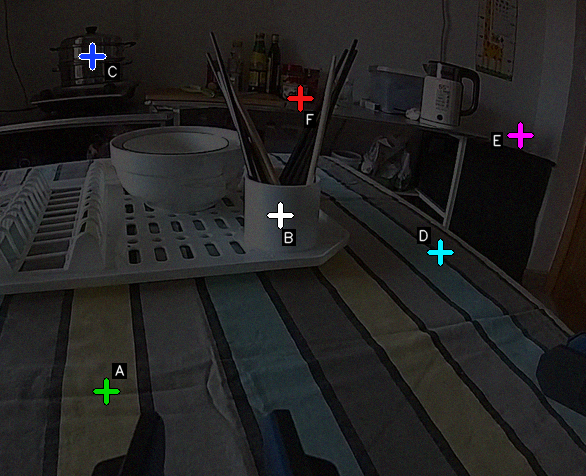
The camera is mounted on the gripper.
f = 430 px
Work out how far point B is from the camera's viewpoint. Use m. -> Approximately 0.36 m.
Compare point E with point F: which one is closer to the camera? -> Point F is closer to the camera.
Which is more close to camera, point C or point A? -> Point A is nearer.
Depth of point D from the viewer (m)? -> I'd estimate 0.45 m.
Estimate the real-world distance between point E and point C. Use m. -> approx 1.94 m
